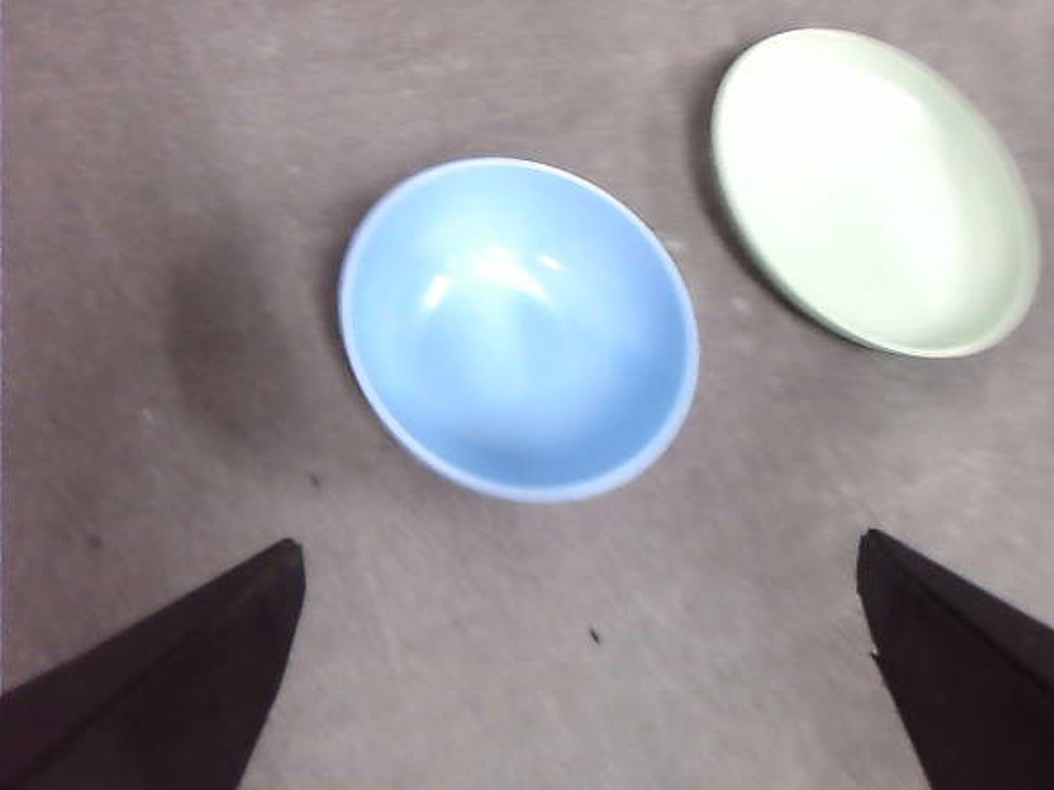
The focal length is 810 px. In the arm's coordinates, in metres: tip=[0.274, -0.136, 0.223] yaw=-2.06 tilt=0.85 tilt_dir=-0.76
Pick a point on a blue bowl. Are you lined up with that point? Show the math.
Blue bowl: pixel (521, 330)
Where the gripper would land if lowered straight down: (425, 677)
Offset right in the image ≈ 0.027 m
Offset up in the image ≈ 0.139 m
Image right, in the arm's axes = (cos(yaw), sin(yaw)) = (cos(-2.06), sin(-2.06)) = (-0.470, -0.883)
Image up, in the arm's axes = (-sin(yaw), cos(yaw)) = (0.883, -0.470)
Move = offset right × image right + offset up × image up = 0.027 × (-0.470, -0.883) + 0.139 × (0.883, -0.470) = (0.110, -0.089) m
Target = tip + move = (0.274, -0.136) + (0.110, -0.089) = (0.384, -0.225) m
Distance to move = √(0.110² + (-0.089)²) = 0.141 m
Lined up (within 0.02 m)? 0.141 ≥ 0.02, so no
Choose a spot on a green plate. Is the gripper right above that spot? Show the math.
Green plate: pixel (878, 200)
Where the gripper would land if lowered straight down: (425, 677)
Offset right in the image ≈ 0.235 m
Offset up in the image ≈ 0.261 m
Image right, in the arm's axes = (cos(yaw), sin(yaw)) = (cos(-2.06), sin(-2.06)) = (-0.470, -0.883)
Image up, in the arm's axes = (-sin(yaw), cos(yaw)) = (0.883, -0.470)
Move = offset right × image right + offset up × image up = 0.235 × (-0.470, -0.883) + 0.261 × (0.883, -0.470) = (0.120, -0.330) m
Target = tip + move = (0.274, -0.136) + (0.120, -0.330) = (0.394, -0.466) m
Distance to move = √(0.120² + (-0.330)²) = 0.351 m
Lined up (within 0.02 m)? 0.351 ≥ 0.02, so no
